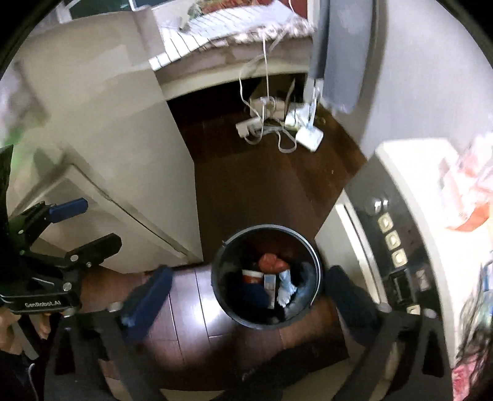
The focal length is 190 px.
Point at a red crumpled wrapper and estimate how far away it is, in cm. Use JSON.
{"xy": [271, 263], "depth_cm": 57.7}
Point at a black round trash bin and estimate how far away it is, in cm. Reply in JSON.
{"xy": [222, 296], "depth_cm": 37.7}
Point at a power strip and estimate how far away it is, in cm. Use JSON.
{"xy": [250, 126], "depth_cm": 89.1}
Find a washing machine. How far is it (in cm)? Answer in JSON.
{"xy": [401, 247], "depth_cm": 23.3}
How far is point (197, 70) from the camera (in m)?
0.660
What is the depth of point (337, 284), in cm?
9.2
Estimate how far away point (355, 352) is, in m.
0.381
